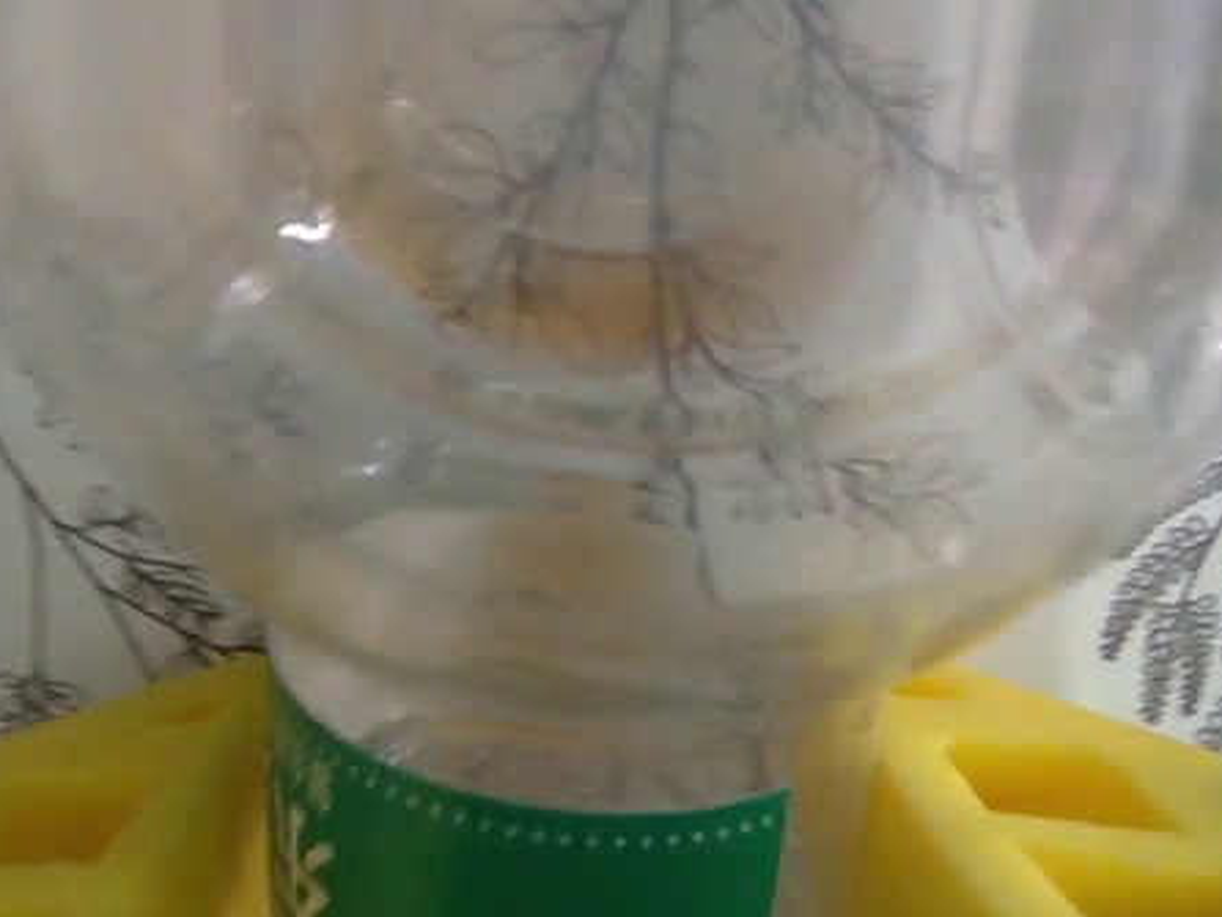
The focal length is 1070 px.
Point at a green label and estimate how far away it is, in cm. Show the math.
Pixel: (396, 868)
Endpoints: (273, 822), (771, 907)
Apparent size = sqrt((771 - 273)^2 + (907 - 822)^2) = 505 px
True size: about 3.3 cm
Depth = focal length * true size / apparent size = 1070 * 3.3 / 505 = 7.0 cm
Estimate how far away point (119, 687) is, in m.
0.101
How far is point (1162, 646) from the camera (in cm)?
9.7
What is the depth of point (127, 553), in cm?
10.0
